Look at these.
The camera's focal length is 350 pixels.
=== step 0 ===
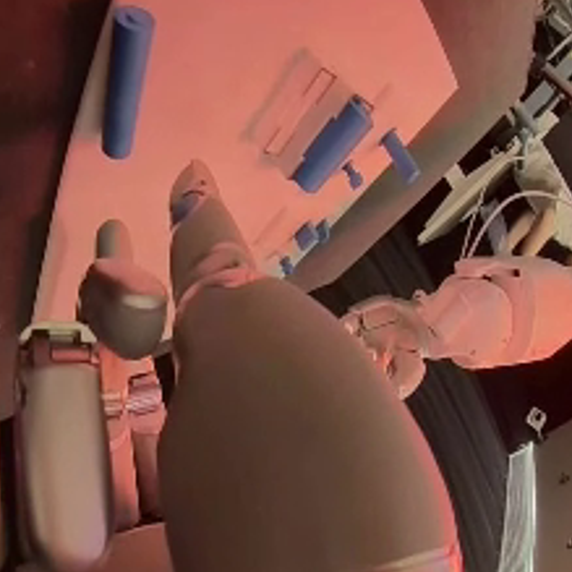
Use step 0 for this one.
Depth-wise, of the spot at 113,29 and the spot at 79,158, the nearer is the spot at 113,29.
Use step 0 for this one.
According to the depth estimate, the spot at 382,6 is 7.3 inches from the camera.
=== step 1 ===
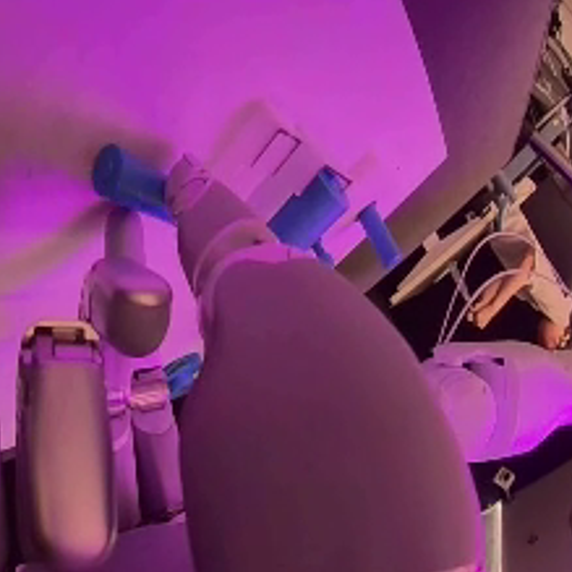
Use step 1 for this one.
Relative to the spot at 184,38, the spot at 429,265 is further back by 62.4 inches.
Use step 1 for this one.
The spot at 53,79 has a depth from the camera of 2.8 inches.
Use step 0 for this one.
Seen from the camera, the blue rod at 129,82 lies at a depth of 4.1 inches.
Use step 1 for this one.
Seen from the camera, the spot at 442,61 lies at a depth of 7.7 inches.
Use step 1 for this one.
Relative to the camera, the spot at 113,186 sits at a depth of 3.9 inches.
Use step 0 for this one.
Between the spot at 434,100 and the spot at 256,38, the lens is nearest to the spot at 256,38.
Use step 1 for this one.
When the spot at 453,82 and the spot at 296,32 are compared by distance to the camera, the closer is the spot at 296,32.
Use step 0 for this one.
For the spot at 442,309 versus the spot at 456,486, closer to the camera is the spot at 442,309.
